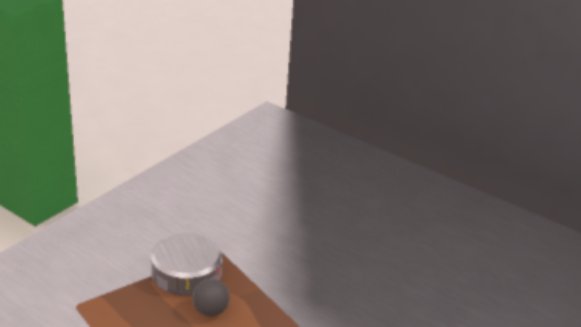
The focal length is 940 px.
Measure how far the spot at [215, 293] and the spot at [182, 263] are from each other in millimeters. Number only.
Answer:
68
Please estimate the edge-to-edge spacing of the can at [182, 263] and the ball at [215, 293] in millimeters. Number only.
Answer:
8
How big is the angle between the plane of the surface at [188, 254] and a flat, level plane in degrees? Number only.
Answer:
0
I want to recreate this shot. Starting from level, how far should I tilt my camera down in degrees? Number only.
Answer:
32
